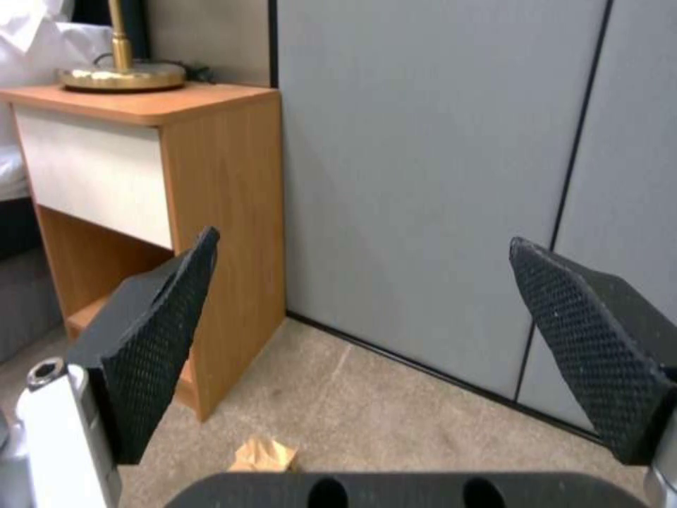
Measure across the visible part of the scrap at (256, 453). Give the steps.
Real size ≈ 9.9 cm
Edges: (234, 453), (297, 454)
Size in the image = √((297 − 234)² + (454 − 453)²) = 63 px
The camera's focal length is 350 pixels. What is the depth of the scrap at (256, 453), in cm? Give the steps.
Depth = focal length × real size ÷ size in the image = 350 × 9.9 ÷ 63 = 55.0 cm
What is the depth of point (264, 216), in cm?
75.0
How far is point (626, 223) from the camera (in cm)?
53.2
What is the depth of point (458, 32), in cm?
56.6
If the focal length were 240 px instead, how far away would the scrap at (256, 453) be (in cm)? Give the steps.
Depth = focal length × real size ÷ size in the image = 240 × 9.9 ÷ 63 = 37.7 cm
